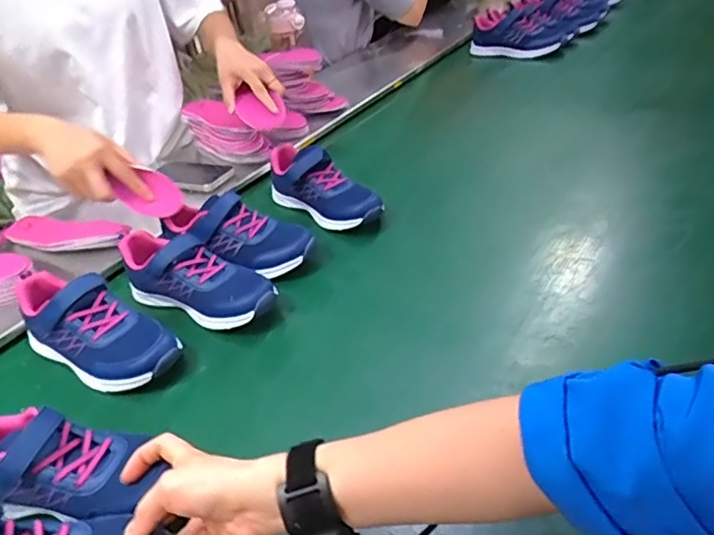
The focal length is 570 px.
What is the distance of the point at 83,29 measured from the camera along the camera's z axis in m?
0.926

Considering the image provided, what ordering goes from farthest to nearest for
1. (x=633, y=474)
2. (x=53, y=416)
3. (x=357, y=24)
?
(x=357, y=24)
(x=53, y=416)
(x=633, y=474)

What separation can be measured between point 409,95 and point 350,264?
575 millimetres

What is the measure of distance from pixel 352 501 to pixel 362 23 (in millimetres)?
1450

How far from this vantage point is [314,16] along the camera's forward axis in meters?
1.500

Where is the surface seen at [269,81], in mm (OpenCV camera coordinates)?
(-142, -302, 917)

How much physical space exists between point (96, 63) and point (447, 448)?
90.5 centimetres

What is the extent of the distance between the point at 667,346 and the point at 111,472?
54.8 cm

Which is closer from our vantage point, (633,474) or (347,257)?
(633,474)

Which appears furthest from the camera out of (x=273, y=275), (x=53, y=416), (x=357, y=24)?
(x=357, y=24)

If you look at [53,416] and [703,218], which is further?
[703,218]

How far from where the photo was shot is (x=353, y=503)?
37.2 centimetres

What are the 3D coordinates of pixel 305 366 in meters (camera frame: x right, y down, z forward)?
(-0.056, 0.109, 0.619)

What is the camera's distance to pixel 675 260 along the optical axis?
2.214 ft

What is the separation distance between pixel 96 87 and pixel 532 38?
0.918 meters

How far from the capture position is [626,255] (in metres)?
0.679

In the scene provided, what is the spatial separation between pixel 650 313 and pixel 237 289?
45.8 cm

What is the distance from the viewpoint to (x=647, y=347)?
59.5 centimetres

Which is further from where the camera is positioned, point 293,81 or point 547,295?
point 293,81

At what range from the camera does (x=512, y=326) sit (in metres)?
0.606

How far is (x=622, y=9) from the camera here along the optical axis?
1.502 m

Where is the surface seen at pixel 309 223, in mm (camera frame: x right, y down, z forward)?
(-73, -68, 871)

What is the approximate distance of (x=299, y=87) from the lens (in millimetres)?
1131
